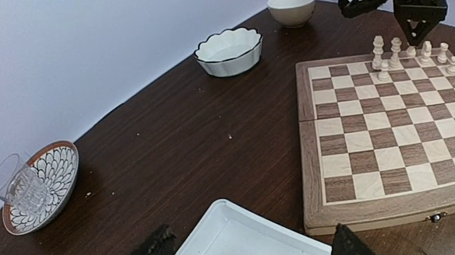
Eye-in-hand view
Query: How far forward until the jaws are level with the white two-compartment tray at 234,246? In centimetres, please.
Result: 10.1 cm.
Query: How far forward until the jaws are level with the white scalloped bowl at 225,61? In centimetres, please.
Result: 39.0 cm.
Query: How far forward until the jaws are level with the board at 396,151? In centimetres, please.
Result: 15.5 cm.
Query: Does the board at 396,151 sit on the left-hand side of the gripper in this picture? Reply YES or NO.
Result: NO.
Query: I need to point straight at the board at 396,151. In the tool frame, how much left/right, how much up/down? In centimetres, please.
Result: 16.1 cm to the right and 6.9 cm down.
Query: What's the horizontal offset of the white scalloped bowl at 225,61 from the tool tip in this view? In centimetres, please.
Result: 5.1 cm to the left.
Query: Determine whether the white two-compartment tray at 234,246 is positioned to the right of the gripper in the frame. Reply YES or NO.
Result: NO.
